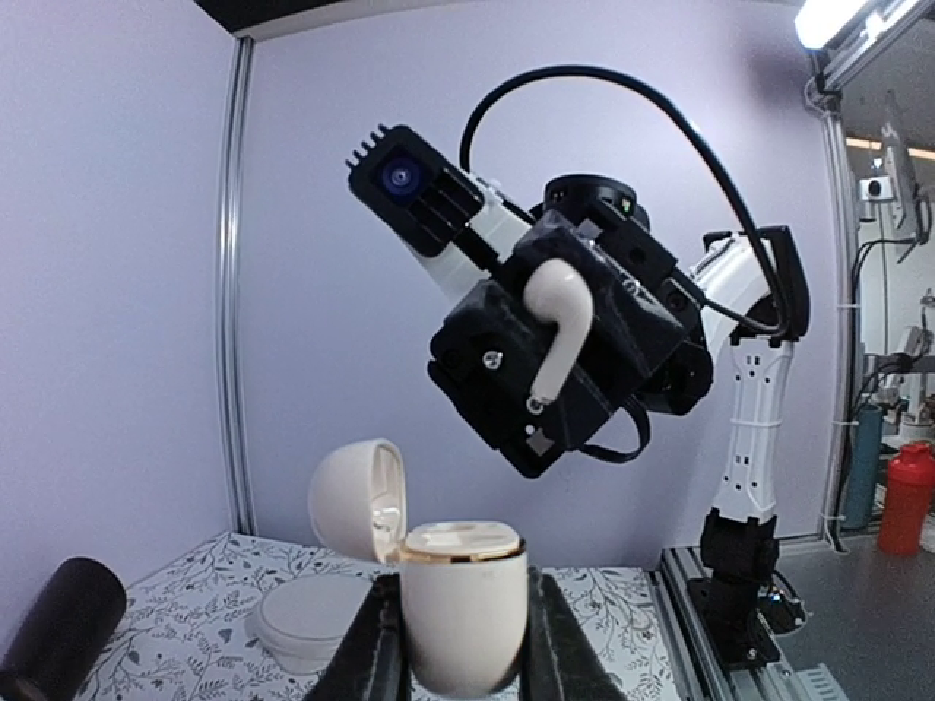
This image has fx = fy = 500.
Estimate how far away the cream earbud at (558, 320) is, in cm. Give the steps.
Physical size ≈ 2.8 cm
Edges: (556, 259), (561, 387)
Apparent size = √((561 - 556)² + (387 - 259)²) = 128 px
Distance from the camera = focal length · physical size / apparent size = 500 · 2.8 / 128 = 10.9 cm
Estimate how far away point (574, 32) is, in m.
0.686
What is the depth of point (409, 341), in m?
0.761
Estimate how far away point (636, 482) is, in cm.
70.2
